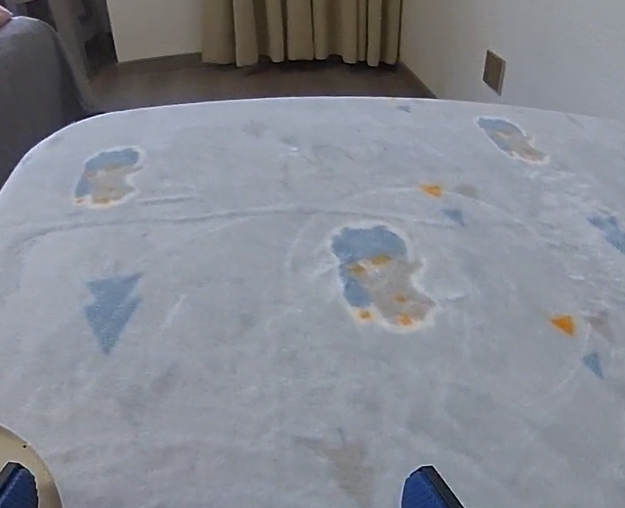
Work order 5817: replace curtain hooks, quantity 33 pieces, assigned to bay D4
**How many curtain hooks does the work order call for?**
33 pieces

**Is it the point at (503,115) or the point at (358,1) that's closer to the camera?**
The point at (503,115).

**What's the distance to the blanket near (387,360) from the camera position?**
231 mm.

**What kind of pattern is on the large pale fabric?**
It has scattered blue, orange and greyish-beige shapes, including small triangles and a blue tree-like shape.

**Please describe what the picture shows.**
A pale, patterned cloth covers a wide surface with rounded corners, with a beige curtain and a wall plate behind it and blue-tipped gripper parts at the bottom edge.

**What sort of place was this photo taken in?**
It was taken indoors, in a room with pale walls and a curtain at the back.

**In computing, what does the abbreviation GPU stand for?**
Graphics processing unit

